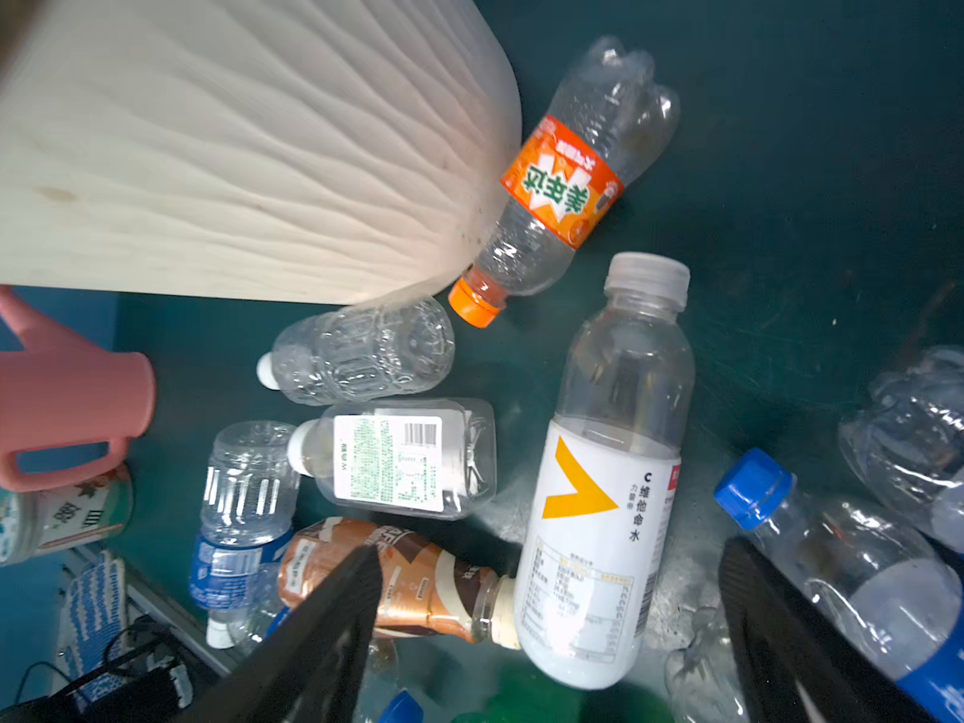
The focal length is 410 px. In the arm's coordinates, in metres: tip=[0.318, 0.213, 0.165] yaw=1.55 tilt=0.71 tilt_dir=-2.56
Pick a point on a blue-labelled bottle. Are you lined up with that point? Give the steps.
Blue-labelled bottle: pixel (856, 558)
Where the gripper would land if it went straight down: (623, 476)
Offset right in the image ≈ 0.084 m
Offset up in the image ≈ -0.024 m
Image right, in the arm's axes = (cos(yaw), sin(yaw)) = (cos(1.55), sin(1.55)) = (0.021, 1.000)
Image up, in the arm's axes = (-sin(yaw), cos(yaw)) = (-1.000, 0.021)
Move = offset right × image right + offset up × image up = 0.084 × (0.021, 1.000) + (-0.024) × (-1.000, 0.021) = (0.026, 0.083) m
New position = tip + move = (0.318, 0.213) + (0.026, 0.083) = (0.344, 0.296) m
Length of the move = √(0.026² + 0.083²) = 0.087 m
Lined up (within 0.02 m)? 0.087 ≥ 0.02, so no
